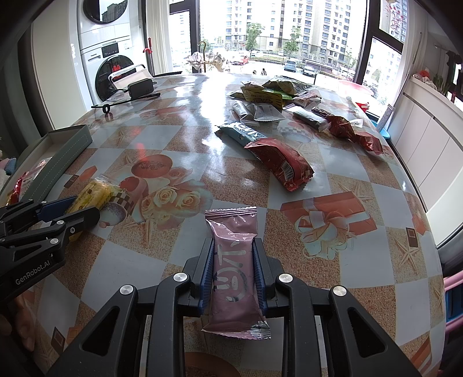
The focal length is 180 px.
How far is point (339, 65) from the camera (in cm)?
161.0
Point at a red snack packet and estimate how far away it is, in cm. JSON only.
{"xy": [290, 168], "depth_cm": 14.9}
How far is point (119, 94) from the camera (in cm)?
40.4
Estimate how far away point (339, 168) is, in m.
0.179
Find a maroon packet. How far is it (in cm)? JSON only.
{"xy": [235, 314], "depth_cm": 8.2}
